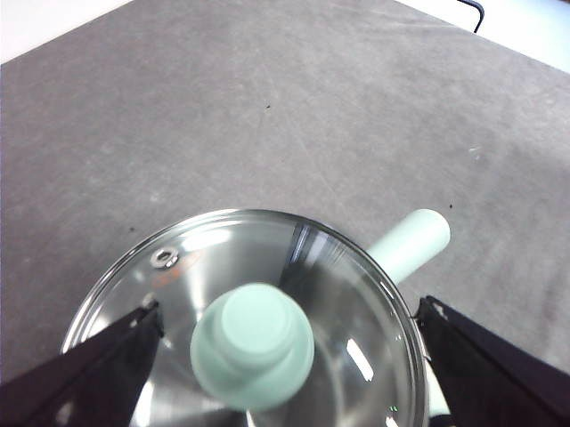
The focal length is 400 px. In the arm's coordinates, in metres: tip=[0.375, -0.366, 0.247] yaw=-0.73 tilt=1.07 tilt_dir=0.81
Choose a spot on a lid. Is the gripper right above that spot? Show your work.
Lid: at (233, 250)
Spot straight below the gripper: (289, 355)
Offset right in the image ~ -0.029 m
Offset up in the image ~ 0.070 m
Image right, in the arm's axes = (cos(yaw), sin(yaw)) = (cos(-0.73), sin(-0.73)) = (0.745, -0.667)
Image up, in the arm's axes = (-sin(yaw), cos(yaw)) = (0.667, 0.745)
Move = offset right * image right + offset up * image up = -0.029 * (0.745, -0.667) + 0.070 * (0.667, 0.745) = (0.025, 0.071) m
Goal = tip + move = (0.375, -0.366) + (0.025, 0.071) = (0.400, -0.295) m
Length of the move = sqrt(0.025**2 + 0.071**2) = 0.075 m
Lined up (within 0.02 m)? 0.075 >= 0.02, so no
